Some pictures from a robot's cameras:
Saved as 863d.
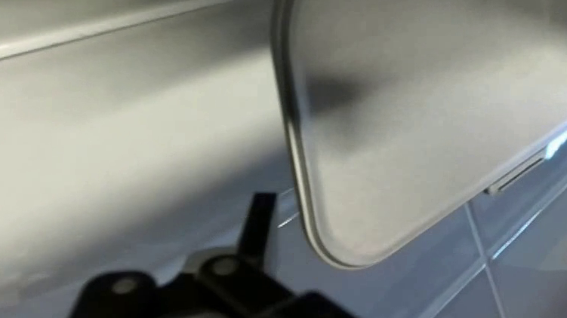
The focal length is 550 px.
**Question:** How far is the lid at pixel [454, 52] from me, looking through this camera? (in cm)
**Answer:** 18.8

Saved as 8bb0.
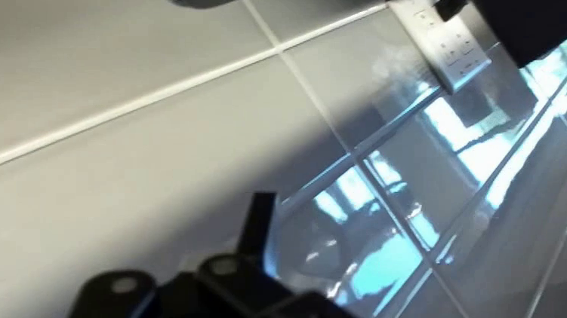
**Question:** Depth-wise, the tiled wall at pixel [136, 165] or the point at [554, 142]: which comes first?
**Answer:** tiled wall at pixel [136, 165]

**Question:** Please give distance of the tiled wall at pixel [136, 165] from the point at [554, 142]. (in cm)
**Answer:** 56.9

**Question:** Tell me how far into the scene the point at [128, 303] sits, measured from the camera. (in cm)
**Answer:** 10.4

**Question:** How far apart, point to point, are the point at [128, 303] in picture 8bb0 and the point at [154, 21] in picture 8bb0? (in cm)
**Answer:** 30.7

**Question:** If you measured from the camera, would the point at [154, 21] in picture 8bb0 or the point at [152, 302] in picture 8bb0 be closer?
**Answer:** point at [152, 302] in picture 8bb0

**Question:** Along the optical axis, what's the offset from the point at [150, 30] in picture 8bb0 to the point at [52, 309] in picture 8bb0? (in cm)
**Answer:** -10.8

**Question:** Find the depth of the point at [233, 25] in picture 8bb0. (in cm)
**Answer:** 42.9

